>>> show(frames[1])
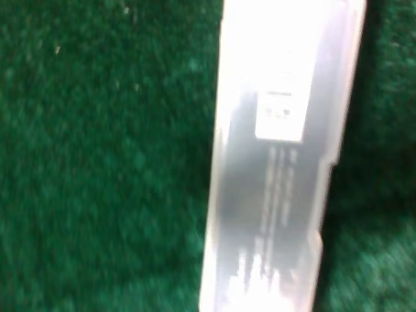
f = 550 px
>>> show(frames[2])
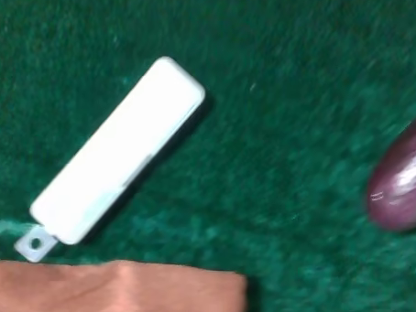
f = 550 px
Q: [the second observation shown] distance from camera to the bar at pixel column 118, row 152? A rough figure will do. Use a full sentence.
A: The bar at pixel column 118, row 152 sits about 331 mm away.
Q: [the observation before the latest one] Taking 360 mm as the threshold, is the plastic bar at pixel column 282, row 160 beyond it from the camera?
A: No.
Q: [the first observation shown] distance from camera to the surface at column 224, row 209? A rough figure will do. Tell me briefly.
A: Maybe 167 mm.
